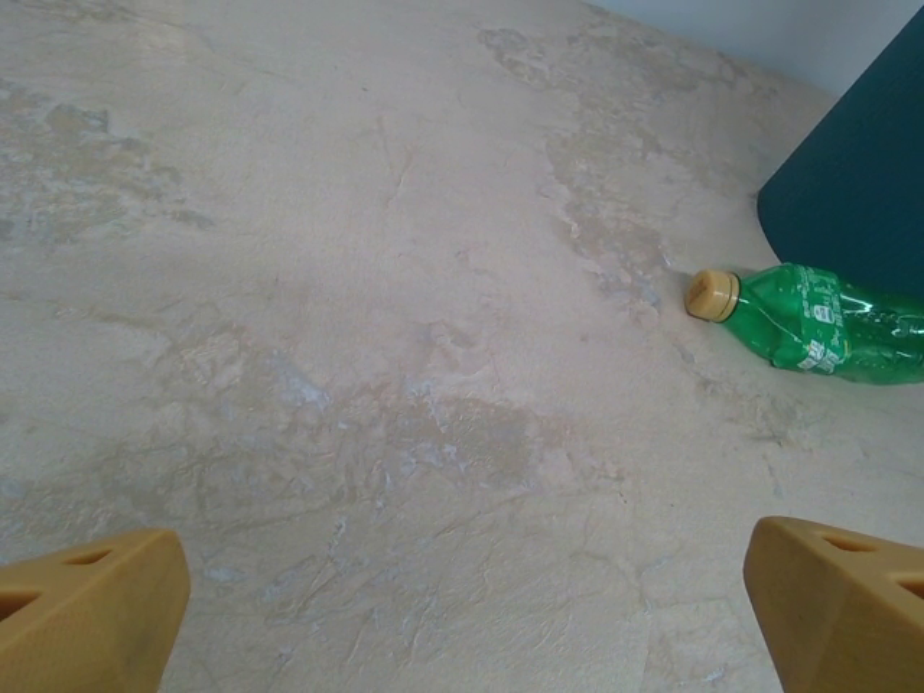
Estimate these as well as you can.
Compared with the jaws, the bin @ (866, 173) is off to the right.
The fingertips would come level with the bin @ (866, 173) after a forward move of 0.314 m.
